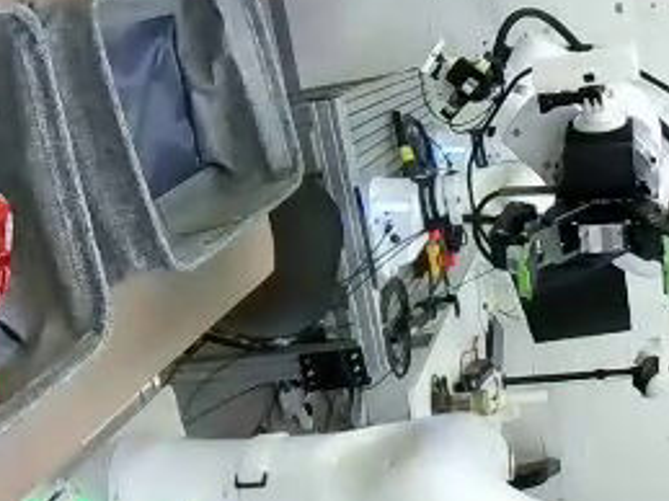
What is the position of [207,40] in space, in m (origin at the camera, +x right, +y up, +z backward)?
(-0.121, 0.201, -0.872)

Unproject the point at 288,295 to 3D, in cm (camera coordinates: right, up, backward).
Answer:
(-8.1, -7.7, -161.2)

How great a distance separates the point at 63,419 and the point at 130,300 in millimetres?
142

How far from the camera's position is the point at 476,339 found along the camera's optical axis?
2.73 meters

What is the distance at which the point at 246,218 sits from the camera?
2.630ft

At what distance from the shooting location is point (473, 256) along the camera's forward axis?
111.05 inches

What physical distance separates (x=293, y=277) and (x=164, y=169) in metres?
0.81

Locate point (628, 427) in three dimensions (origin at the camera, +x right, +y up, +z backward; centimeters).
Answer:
(118.5, -70.8, -359.4)

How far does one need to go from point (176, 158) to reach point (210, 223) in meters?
0.08

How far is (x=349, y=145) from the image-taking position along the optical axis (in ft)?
6.50

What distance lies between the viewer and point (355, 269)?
1950mm

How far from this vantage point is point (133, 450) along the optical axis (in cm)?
94.5

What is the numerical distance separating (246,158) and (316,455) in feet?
0.98

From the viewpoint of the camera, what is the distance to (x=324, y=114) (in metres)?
1.95

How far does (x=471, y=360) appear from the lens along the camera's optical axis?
8.356 feet

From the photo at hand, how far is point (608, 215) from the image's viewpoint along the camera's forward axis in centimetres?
64.8
